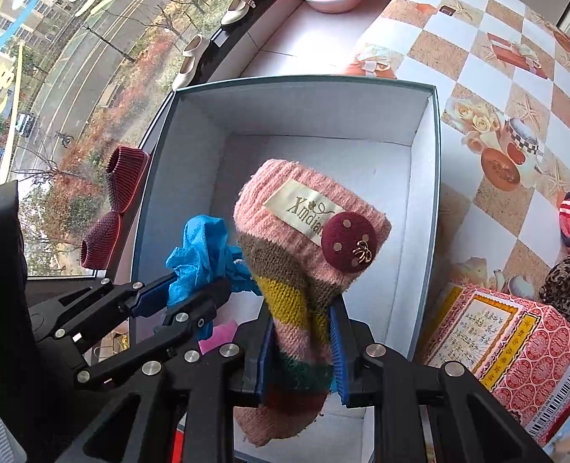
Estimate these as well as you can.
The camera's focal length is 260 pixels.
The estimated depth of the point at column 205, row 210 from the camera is 26.8 centimetres.
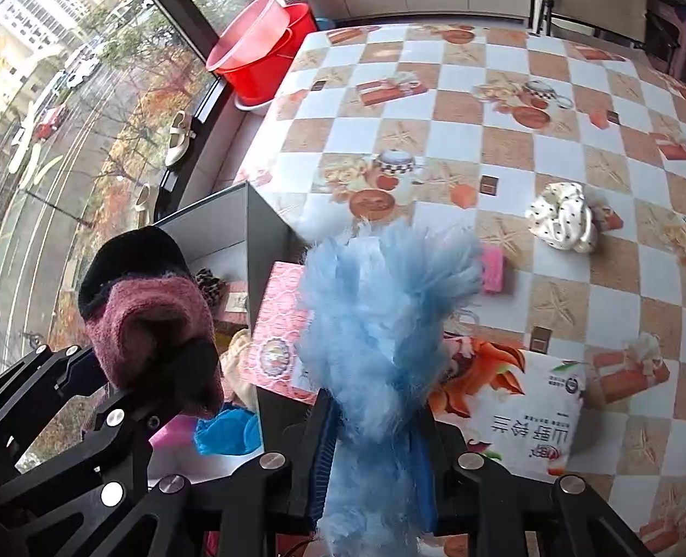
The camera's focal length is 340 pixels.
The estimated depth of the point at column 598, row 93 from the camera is 33.0 centimetres.
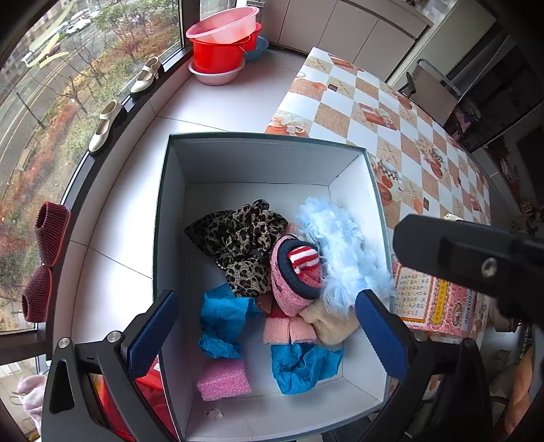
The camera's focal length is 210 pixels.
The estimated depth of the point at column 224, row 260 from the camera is 20.9 centimetres.
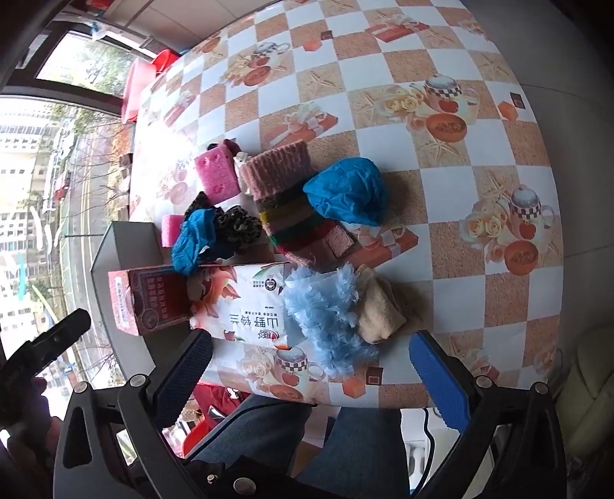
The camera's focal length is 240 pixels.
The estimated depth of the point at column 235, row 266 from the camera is 25.7 centimetres.
